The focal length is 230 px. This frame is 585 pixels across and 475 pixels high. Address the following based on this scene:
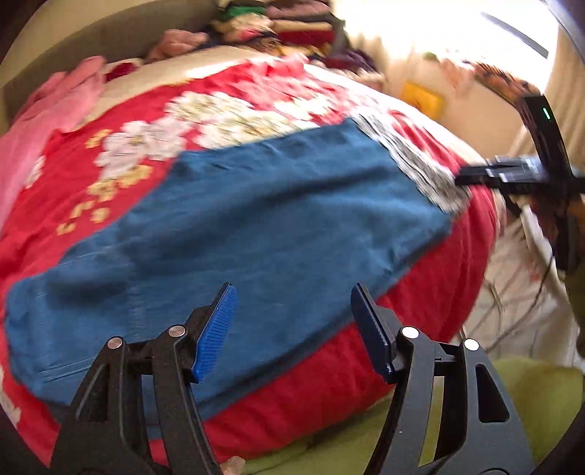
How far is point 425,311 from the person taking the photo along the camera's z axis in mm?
173

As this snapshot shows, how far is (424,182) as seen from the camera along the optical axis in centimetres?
24.4

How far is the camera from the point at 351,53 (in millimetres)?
1255

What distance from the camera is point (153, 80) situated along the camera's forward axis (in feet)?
1.992

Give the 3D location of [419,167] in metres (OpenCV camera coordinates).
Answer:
(0.167, -0.086, 0.254)

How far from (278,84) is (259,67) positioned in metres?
0.089

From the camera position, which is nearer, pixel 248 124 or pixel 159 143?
pixel 159 143

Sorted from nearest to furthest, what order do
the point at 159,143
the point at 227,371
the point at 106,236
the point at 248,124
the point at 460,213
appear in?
the point at 227,371 → the point at 106,236 → the point at 460,213 → the point at 159,143 → the point at 248,124

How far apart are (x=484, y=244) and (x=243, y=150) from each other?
12.83 inches

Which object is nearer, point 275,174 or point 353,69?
point 275,174

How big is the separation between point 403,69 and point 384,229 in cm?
168.1

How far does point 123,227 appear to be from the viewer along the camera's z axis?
0.159 m

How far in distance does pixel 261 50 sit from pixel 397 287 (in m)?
1.725

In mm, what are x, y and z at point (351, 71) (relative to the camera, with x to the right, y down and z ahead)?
(413, -1134, 1242)

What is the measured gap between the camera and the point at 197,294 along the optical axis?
0.143 meters

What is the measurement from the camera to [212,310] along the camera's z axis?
0.086 metres

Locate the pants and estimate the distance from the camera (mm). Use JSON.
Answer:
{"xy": [237, 227], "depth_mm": 175}

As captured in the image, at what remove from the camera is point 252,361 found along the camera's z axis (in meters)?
0.122
